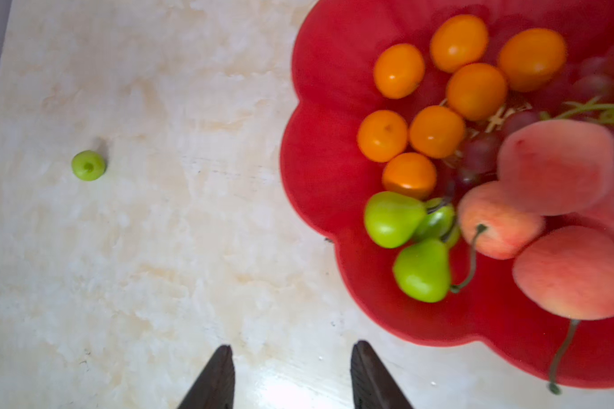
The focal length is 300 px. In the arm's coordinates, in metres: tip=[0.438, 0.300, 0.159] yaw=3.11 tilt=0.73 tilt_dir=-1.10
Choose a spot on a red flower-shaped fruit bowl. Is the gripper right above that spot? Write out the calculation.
Red flower-shaped fruit bowl: pixel (331, 72)
Going straight down, the gripper lands at: (350, 303)
Offset right in the picture ≈ -0.011 m
Offset up in the picture ≈ 0.143 m
Picture right, in the arm's axes = (cos(yaw), sin(yaw)) = (cos(3.11), sin(3.11)) = (-1.000, 0.032)
Picture up, in the arm's axes = (-sin(yaw), cos(yaw)) = (-0.032, -1.000)
Move = offset right × picture right + offset up × picture up = -0.011 × (-1.000, 0.032) + 0.143 × (-0.032, -1.000) = (0.006, -0.143) m
Target = tip + move = (0.438, 0.300) + (0.006, -0.143) = (0.444, 0.157) m
Distance to move = √(0.006² + (-0.143)²) = 0.143 m
Lined up (within 0.02 m)? 0.143 ≥ 0.02, so no
